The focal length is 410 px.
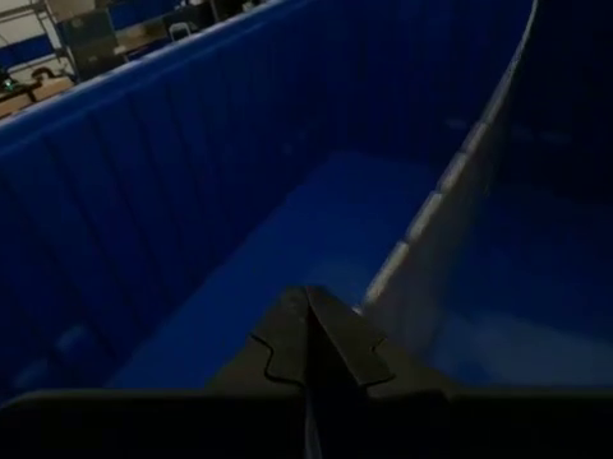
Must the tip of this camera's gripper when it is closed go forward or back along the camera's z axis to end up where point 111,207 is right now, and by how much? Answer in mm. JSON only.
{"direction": "forward", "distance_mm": 165}

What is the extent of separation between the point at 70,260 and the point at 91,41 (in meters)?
3.773

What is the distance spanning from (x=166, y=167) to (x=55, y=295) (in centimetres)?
12.0

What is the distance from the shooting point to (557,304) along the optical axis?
33.3cm

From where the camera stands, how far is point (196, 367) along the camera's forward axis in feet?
1.008

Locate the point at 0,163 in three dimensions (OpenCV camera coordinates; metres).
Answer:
(-0.168, -0.036, 0.211)

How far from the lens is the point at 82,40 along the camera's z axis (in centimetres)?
325.1

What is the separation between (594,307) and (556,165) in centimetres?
15.3

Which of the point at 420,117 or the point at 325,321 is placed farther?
the point at 420,117

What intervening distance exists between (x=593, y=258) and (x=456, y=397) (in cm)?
39.7

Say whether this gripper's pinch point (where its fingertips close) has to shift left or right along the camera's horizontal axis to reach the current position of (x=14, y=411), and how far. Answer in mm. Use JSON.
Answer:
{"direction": "left", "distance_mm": 25}

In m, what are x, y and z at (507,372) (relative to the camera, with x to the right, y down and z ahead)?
(0.136, 0.098, 0.293)

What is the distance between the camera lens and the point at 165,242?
32.2 centimetres

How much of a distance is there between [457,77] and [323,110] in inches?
5.90

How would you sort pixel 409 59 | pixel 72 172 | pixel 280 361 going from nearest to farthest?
pixel 280 361 < pixel 72 172 < pixel 409 59

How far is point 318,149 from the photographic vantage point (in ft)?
1.664

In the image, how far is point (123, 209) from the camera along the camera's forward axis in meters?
0.283

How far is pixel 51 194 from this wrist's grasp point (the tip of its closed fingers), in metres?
0.206

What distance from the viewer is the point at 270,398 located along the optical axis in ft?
0.114

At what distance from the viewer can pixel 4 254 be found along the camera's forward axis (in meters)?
0.222

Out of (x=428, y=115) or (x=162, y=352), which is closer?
(x=162, y=352)

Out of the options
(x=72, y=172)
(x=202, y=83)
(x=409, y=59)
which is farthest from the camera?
(x=409, y=59)

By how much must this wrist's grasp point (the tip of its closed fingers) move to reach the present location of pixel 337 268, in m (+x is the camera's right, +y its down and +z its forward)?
(0.028, 0.016, 0.272)

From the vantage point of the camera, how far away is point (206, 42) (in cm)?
32.6

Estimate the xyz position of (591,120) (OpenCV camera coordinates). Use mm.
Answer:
(249, -96, 384)

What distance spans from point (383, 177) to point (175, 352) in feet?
0.974

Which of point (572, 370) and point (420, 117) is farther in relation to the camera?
point (420, 117)
